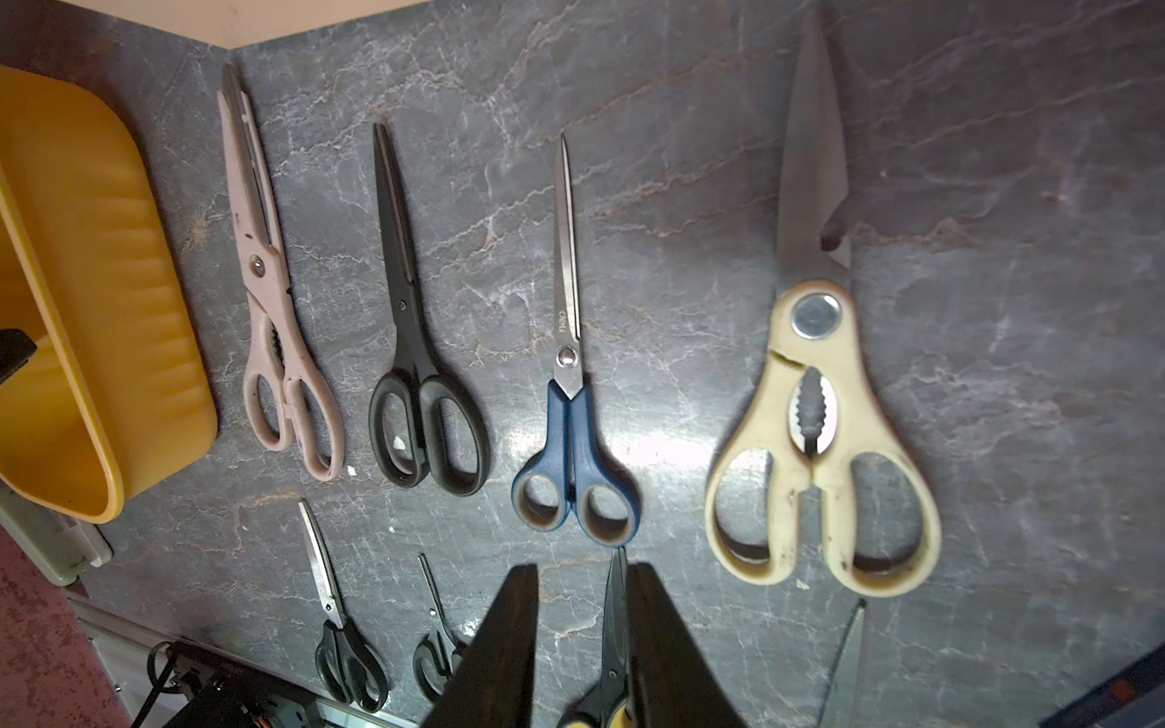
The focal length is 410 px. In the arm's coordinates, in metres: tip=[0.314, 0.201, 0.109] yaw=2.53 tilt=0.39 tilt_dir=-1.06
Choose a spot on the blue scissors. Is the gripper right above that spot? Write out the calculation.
Blue scissors: pixel (568, 466)
Spot straight below the gripper: (653, 414)
Offset right in the picture ≈ -0.039 m
Offset up in the picture ≈ -0.030 m
Picture right, in the arm's axes = (cos(yaw), sin(yaw)) = (cos(2.53), sin(2.53)) = (-0.819, 0.574)
Picture up, in the arm's axes = (-sin(yaw), cos(yaw)) = (-0.574, -0.819)
Move = offset right × picture right + offset up × picture up = -0.039 × (-0.819, 0.574) + (-0.030) × (-0.574, -0.819) = (0.049, 0.002) m
Goal = tip + move = (0.314, 0.201) + (0.049, 0.002) = (0.363, 0.203) m
Length of the move = √(0.049² + 0.002²) = 0.049 m
Lined up (within 0.02 m)? 0.049 ≥ 0.02, so no
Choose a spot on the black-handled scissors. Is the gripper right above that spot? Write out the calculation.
Black-handled scissors: pixel (418, 383)
Spot straight below the gripper: (653, 414)
Offset right in the picture ≈ -0.122 m
Offset up in the picture ≈ 0.001 m
Picture right, in the arm's axes = (cos(yaw), sin(yaw)) = (cos(2.53), sin(2.53)) = (-0.819, 0.574)
Picture up, in the arm's axes = (-sin(yaw), cos(yaw)) = (-0.574, -0.819)
Move = offset right × picture right + offset up × picture up = -0.122 × (-0.819, 0.574) + 0.001 × (-0.574, -0.819) = (0.099, -0.071) m
Goal = tip + move = (0.314, 0.201) + (0.099, -0.071) = (0.413, 0.130) m
Length of the move = √(0.099² + (-0.071)²) = 0.122 m
Lined up (within 0.02 m)? 0.122 ≥ 0.02, so no
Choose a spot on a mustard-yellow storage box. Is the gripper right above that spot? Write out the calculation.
Mustard-yellow storage box: pixel (107, 405)
Spot straight below the gripper: (653, 414)
Offset right in the picture ≈ -0.283 m
Offset up in the picture ≈ -0.013 m, after correcting for the viewing angle (in raw pixels, the point is above the landing spot)
Picture right, in the arm's axes = (cos(yaw), sin(yaw)) = (cos(2.53), sin(2.53)) = (-0.819, 0.574)
Picture up, in the arm's axes = (-sin(yaw), cos(yaw)) = (-0.574, -0.819)
Move = offset right × picture right + offset up × picture up = -0.283 × (-0.819, 0.574) + (-0.013) × (-0.574, -0.819) = (0.239, -0.152) m
Goal = tip + move = (0.314, 0.201) + (0.239, -0.152) = (0.553, 0.049) m
Length of the move = √(0.239² + (-0.152)²) = 0.283 m
Lined up (within 0.02 m)? 0.283 ≥ 0.02, so no
